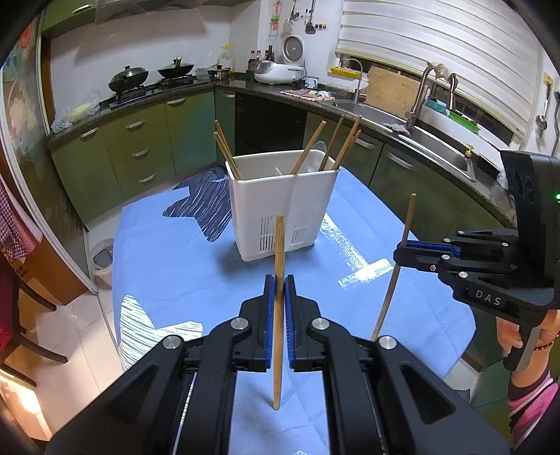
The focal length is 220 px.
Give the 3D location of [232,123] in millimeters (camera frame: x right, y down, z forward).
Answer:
(-324, -754, 1377)

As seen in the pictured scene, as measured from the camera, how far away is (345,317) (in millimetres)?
289

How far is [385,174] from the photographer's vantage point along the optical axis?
0.791 m

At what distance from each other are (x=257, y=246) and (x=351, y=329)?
18.9 centimetres

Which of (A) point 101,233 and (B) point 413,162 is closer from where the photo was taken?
(B) point 413,162

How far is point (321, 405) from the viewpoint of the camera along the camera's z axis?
0.197 m

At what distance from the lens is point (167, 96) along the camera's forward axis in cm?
110.0

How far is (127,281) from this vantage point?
11.43 inches

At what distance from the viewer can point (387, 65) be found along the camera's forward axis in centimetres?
95.8

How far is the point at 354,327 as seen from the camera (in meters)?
0.278

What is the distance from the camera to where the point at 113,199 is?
1259mm

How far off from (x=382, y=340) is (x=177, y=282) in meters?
0.313

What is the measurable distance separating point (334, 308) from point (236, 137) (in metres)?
1.426

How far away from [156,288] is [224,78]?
1.798 m

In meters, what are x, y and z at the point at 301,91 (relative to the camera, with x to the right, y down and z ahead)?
(0.132, -0.791, 1.053)

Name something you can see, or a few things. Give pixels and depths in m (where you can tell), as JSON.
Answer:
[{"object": "wooden chopstick", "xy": [278, 252]}, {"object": "sink", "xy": [434, 139], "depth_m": 0.848}, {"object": "white utensil holder", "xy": [280, 206], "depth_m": 0.277}, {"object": "round table", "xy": [167, 280], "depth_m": 0.305}]

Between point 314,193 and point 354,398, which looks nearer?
point 354,398

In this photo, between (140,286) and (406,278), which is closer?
(140,286)
